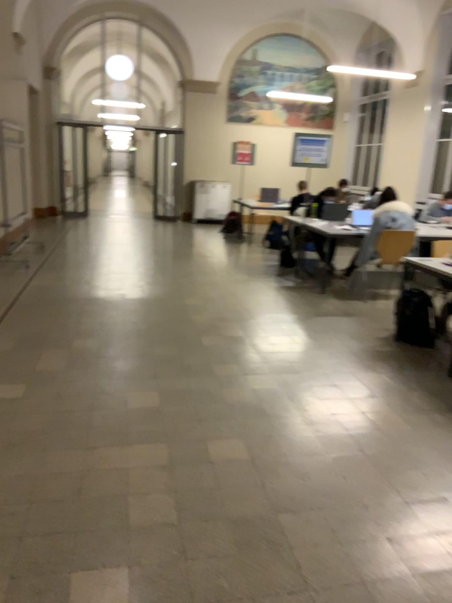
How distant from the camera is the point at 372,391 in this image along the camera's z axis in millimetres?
3311

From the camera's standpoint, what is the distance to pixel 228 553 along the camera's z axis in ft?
6.08

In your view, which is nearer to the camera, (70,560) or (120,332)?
(70,560)

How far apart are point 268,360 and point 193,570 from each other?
2055 millimetres

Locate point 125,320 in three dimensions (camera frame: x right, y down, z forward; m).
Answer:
(-0.86, 0.22, 4.35)

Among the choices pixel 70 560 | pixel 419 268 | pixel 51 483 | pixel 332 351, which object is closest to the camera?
pixel 70 560

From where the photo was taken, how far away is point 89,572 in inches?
68.1

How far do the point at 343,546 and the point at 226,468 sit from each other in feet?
2.12

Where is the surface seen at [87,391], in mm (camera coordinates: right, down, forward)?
(-833, 580, 3047)

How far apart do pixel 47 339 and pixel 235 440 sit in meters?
1.91

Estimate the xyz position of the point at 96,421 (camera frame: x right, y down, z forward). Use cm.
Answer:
(-69, 68, 271)

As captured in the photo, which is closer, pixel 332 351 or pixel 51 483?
pixel 51 483

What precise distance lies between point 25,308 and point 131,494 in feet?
9.35

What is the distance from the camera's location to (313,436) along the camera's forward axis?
2715 mm

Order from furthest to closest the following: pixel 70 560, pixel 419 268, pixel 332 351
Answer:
1. pixel 419 268
2. pixel 332 351
3. pixel 70 560

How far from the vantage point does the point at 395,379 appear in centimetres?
352

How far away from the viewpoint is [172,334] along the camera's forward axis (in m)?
4.09

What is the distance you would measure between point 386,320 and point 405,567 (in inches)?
127

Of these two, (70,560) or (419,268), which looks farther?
(419,268)

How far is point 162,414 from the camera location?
2828mm

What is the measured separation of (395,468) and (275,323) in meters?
2.24

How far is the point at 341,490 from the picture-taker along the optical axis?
227 centimetres

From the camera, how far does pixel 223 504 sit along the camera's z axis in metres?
2.12
